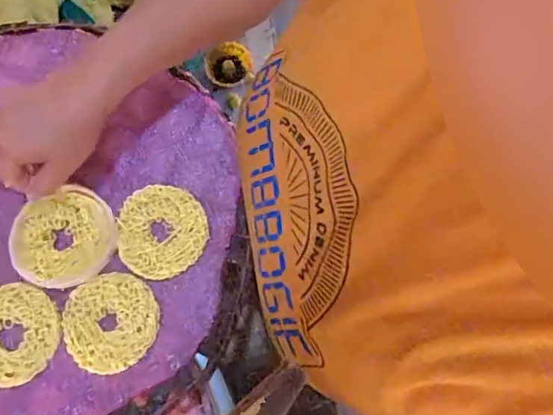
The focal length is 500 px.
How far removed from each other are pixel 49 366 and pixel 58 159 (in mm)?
174

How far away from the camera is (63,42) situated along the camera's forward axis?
46.4 centimetres

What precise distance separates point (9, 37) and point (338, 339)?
0.414m

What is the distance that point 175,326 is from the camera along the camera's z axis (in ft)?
1.394

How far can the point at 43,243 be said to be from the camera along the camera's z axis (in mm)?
427

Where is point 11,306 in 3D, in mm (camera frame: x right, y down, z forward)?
(-223, 84, 417)

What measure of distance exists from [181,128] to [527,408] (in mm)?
346

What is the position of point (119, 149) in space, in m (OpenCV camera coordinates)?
(-0.141, -0.052, 0.447)

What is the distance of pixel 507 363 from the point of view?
0.709 ft

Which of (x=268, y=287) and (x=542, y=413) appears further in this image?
(x=268, y=287)

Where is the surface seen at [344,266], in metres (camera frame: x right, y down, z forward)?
(0.039, 0.033, 0.288)

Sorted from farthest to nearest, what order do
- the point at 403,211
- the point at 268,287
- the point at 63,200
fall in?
1. the point at 63,200
2. the point at 268,287
3. the point at 403,211

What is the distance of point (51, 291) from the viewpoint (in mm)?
418

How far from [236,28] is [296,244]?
19.7cm

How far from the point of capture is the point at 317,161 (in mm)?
308

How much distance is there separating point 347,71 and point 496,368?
0.543ft

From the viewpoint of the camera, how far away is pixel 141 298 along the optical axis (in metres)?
0.423

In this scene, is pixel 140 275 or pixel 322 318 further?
pixel 140 275

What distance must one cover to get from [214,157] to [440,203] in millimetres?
259

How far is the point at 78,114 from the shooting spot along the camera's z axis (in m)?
0.393

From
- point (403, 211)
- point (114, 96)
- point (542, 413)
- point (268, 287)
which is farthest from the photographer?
point (114, 96)

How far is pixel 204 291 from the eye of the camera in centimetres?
43.2

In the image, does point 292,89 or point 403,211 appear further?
point 292,89
